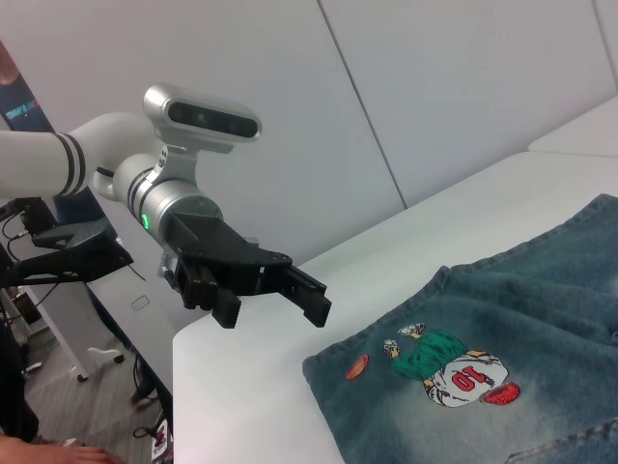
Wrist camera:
For pixel (462, 31) and pixel (382, 435), how much farther from the camera is the first?
1: 65.0 cm
2: 45.7 cm
2
For pixel (126, 370) and pixel (302, 414), how much farther from the camera is the first?
1: 207.7 cm
2: 338.5 cm
1
For pixel (16, 244) and pixel (594, 251), how much farther from the camera is the first?
1: 74.6 cm
2: 135.8 cm
3: 247.0 cm
2
